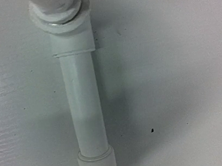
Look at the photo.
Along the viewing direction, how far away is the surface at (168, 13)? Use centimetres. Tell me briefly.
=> The range from the camera to the surface at (168, 13) is 20.0 centimetres.
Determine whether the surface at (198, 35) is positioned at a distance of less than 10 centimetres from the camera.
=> No
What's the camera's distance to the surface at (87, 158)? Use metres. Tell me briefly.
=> Measured from the camera, the surface at (87, 158) is 0.152 metres away.
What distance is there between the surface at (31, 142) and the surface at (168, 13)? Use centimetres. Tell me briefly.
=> The surface at (168, 13) lies at a distance from the surface at (31, 142) of about 19.6 centimetres.
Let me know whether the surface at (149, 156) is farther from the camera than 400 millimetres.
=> No
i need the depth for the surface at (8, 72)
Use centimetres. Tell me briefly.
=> From the viewpoint of this photo, the surface at (8, 72) is 13.8 centimetres away.
